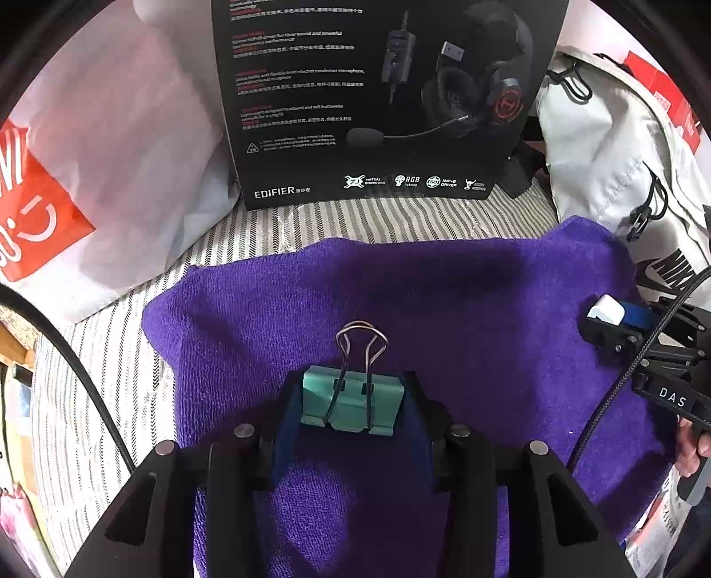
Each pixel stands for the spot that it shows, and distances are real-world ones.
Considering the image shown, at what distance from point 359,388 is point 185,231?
14.5 cm

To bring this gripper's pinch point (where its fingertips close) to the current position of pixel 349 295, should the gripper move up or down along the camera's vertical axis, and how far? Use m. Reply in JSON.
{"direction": "up", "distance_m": 0.041}

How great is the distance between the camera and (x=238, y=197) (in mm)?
178

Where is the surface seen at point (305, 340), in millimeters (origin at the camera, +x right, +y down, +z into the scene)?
(-22, 15, 129)

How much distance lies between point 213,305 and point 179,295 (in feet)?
0.061

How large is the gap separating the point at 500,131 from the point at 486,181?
0.172 feet

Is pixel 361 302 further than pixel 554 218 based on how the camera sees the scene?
No

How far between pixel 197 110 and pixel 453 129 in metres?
0.161

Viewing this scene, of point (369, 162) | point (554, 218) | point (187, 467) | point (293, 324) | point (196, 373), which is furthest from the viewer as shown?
point (554, 218)

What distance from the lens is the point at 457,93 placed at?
4.78 inches

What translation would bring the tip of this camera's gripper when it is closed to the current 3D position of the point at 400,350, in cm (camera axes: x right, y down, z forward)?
(2.5, -1.4, 0.6)

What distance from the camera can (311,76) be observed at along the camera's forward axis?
0.105 meters

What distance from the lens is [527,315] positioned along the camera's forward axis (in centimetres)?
15.1

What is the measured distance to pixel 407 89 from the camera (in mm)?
119

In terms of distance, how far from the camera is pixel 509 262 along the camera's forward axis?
141 millimetres

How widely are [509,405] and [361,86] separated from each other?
0.196m

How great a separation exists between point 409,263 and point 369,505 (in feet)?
0.381

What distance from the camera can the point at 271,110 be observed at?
0.393 feet

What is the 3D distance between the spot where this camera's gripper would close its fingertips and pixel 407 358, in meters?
0.031

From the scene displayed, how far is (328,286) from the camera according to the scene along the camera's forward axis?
12.5 cm

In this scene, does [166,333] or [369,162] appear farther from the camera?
[369,162]

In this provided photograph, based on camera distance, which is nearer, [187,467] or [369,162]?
[187,467]

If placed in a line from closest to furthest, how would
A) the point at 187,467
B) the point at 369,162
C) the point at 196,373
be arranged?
the point at 187,467
the point at 196,373
the point at 369,162

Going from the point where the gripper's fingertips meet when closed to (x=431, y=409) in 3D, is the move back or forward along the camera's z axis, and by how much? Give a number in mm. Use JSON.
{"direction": "back", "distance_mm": 44}

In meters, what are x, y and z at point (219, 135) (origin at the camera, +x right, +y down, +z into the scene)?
(-0.083, -0.109, 0.132)

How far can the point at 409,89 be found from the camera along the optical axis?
0.120 m

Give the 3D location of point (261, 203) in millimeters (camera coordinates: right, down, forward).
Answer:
(-65, -76, 180)
